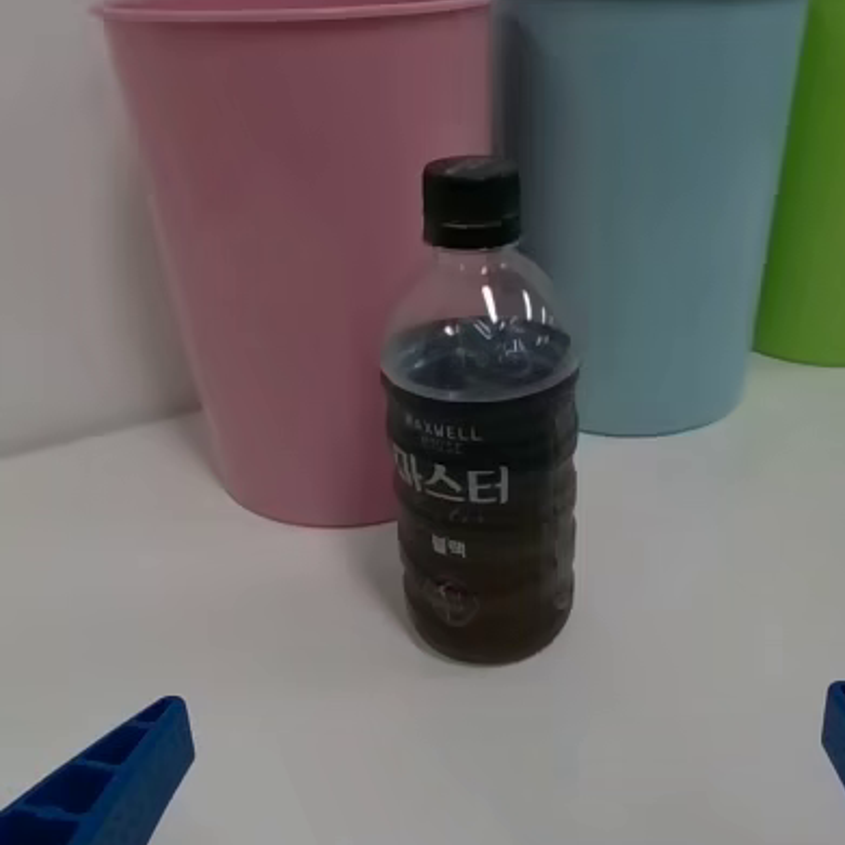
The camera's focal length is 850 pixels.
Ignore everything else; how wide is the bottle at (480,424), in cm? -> Around 6.5 centimeters across.
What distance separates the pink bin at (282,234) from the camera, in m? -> The camera is 0.329 meters from the pink bin at (282,234).
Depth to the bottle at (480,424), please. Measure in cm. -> Approximately 27.0 centimeters.
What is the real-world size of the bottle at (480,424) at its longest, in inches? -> around 7.2 inches
